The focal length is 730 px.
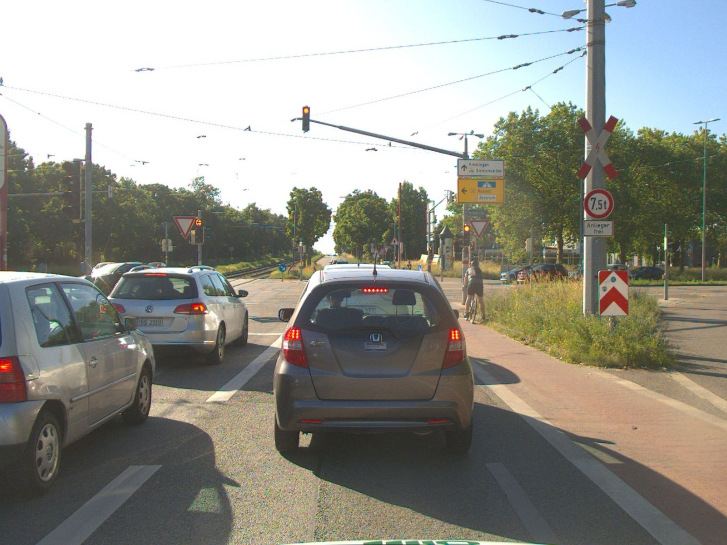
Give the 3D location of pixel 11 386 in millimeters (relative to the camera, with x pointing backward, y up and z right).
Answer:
(-4920, -717, -2325)

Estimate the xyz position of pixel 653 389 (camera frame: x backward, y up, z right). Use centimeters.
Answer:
(-958, -147, 382)

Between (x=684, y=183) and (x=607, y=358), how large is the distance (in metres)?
74.1

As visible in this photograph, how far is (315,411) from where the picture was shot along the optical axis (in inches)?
227

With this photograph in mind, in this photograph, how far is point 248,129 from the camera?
21.5m

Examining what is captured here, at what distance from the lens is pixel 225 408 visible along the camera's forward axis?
7963 millimetres

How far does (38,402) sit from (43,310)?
104 cm

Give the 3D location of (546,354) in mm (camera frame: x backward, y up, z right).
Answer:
(-13510, -1442, 3399)

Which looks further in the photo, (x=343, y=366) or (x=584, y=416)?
(x=584, y=416)

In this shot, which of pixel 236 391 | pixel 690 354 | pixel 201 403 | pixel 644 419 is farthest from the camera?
pixel 690 354

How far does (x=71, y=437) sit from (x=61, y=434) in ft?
0.83

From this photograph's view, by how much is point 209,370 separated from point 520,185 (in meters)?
67.0

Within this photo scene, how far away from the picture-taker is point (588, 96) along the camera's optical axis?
585 inches

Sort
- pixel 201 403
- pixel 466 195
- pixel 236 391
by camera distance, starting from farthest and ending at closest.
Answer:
pixel 466 195, pixel 236 391, pixel 201 403

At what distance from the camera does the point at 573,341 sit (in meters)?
13.0

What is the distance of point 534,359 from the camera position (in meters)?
12.7

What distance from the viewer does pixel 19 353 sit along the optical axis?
4773mm

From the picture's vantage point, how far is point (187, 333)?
10.9 m

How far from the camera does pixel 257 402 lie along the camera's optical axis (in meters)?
8.37

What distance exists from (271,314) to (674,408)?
17076 mm

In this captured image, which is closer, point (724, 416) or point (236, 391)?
point (724, 416)

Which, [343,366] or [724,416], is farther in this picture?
[724,416]

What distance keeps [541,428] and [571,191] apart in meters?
70.4
